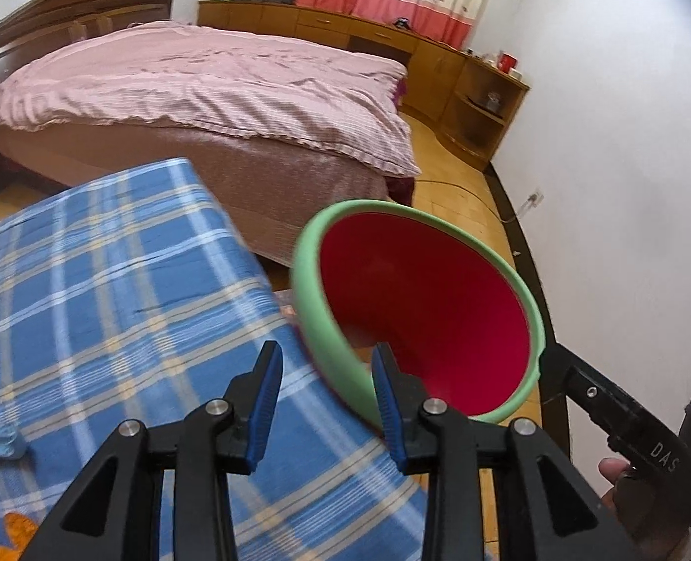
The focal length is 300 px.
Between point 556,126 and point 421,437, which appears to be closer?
point 421,437

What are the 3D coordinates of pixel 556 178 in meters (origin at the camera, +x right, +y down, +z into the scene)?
(1.049, -0.490, 1.175)

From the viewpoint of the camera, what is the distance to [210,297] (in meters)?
0.215

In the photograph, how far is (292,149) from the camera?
0.607m

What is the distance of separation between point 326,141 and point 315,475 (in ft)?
2.004

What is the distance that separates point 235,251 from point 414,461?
0.751 feet

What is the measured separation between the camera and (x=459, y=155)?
2107 mm

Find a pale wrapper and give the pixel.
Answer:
(2,444)

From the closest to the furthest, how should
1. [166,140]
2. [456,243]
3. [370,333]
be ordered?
[456,243]
[370,333]
[166,140]

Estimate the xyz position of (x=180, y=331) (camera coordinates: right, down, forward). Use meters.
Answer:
(-0.116, 0.037, 0.190)

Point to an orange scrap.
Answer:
(20, 528)

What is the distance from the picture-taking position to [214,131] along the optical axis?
1.933 ft

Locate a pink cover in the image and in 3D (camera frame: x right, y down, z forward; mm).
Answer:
(216,94), at (-319, -468, 609)

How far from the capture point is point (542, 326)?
251 millimetres

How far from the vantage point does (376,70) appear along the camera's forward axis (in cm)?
116.2

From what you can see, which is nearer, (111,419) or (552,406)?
(111,419)

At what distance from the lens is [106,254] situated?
8.16 inches

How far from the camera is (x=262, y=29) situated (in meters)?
2.095

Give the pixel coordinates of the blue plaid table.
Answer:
(88,301)

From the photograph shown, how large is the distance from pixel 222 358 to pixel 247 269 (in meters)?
0.083

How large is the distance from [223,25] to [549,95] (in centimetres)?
296.6
